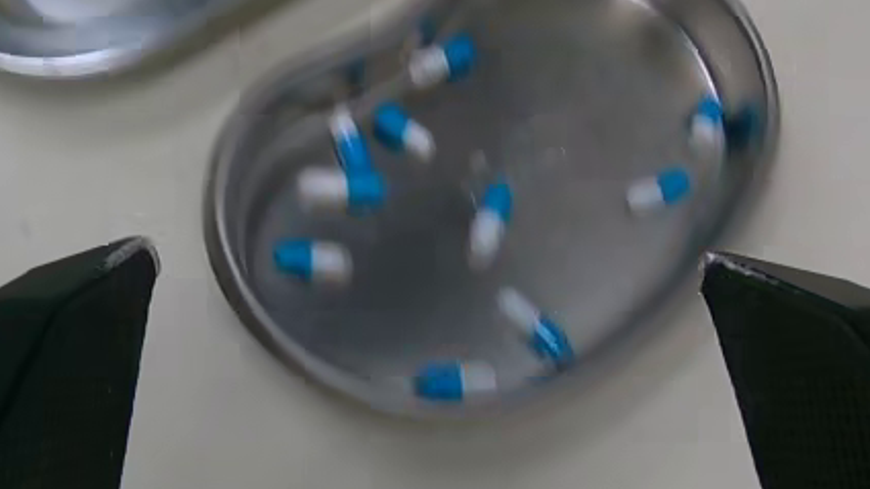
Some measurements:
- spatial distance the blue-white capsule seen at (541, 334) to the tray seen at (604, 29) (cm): 10.4
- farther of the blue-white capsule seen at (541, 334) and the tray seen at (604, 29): tray
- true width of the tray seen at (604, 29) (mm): 110
